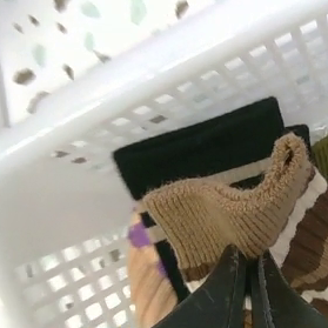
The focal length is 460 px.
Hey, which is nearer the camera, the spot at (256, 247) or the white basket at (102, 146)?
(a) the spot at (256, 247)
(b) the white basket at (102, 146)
a
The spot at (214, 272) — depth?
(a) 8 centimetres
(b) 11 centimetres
b
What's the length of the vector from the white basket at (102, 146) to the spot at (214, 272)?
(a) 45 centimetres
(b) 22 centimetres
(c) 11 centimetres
c
